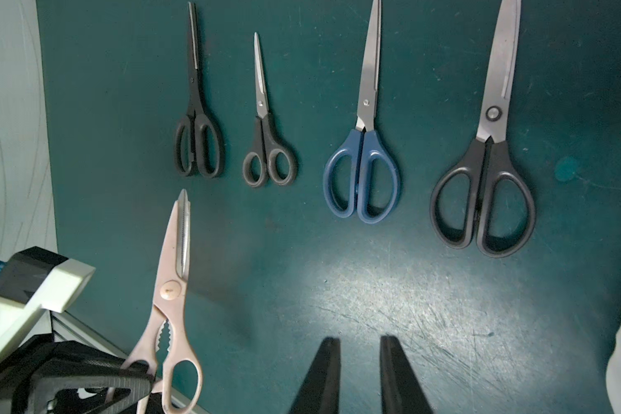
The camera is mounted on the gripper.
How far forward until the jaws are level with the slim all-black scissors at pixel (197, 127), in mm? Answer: Roughly 245 mm ahead of the tips.
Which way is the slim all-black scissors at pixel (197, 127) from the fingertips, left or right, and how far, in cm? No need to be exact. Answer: My estimate is 17 cm left.
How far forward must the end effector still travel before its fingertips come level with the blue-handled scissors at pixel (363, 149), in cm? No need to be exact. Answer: Estimated 16 cm.
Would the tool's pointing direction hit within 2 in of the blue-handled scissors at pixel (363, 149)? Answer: yep
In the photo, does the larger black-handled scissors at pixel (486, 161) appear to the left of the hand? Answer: nope
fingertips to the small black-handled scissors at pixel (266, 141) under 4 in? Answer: nope
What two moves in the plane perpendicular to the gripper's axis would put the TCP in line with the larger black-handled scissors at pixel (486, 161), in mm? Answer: Go 95 mm right and 24 mm up.
